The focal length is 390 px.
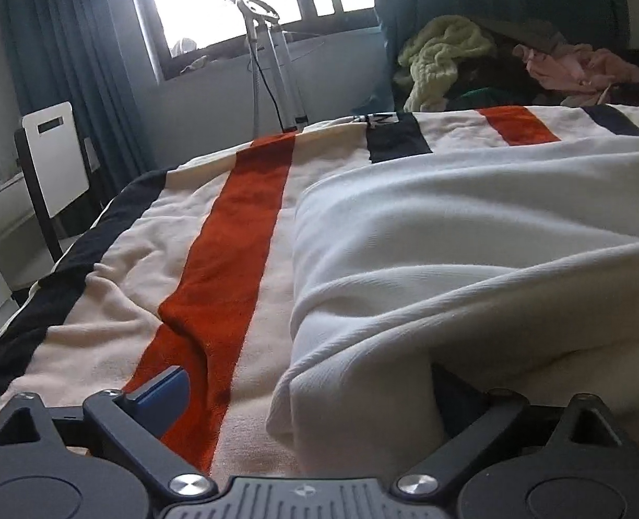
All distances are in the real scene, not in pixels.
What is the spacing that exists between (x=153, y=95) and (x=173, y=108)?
0.420 feet

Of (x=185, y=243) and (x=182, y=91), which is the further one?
(x=182, y=91)

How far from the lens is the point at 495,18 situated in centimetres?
135.8

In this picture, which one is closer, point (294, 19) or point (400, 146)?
point (400, 146)

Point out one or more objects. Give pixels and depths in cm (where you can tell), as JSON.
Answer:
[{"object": "chair", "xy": [51, 160], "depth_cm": 110.4}, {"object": "white garment", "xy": [485, 238]}, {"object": "garment steamer stand", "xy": [273, 66], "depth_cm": 156.3}]

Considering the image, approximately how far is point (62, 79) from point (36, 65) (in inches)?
8.80

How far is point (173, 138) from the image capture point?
179.4 centimetres

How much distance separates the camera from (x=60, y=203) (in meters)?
1.158

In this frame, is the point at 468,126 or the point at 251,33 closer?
the point at 468,126

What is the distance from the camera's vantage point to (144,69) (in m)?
1.626

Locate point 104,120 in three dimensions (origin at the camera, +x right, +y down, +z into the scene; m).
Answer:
(-1.055, -0.704, 1.640)

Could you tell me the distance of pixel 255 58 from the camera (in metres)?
1.474

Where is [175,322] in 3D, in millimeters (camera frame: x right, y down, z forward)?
(-116, 50, 298)

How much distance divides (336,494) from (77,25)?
2.166 meters

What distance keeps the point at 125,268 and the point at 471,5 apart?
1724 mm

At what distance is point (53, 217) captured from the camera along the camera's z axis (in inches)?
43.94

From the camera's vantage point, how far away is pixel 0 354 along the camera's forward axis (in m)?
0.286

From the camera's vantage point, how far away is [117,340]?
0.297m
